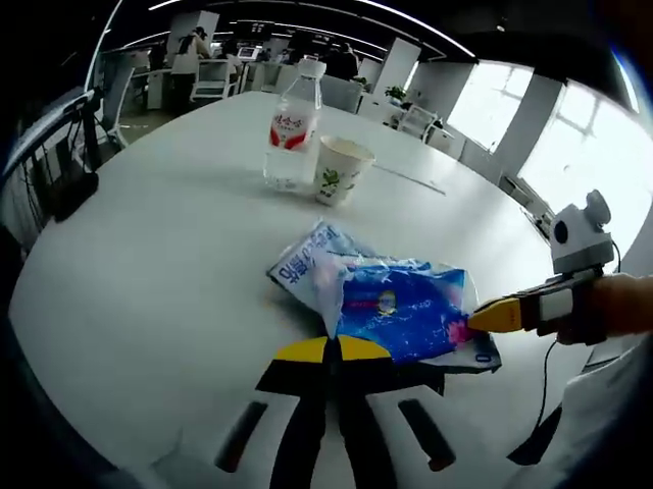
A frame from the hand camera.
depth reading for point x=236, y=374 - 12.1 cm
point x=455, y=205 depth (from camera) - 46.9 cm
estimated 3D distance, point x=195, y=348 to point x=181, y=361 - 1.6 cm
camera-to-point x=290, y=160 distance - 24.7 cm
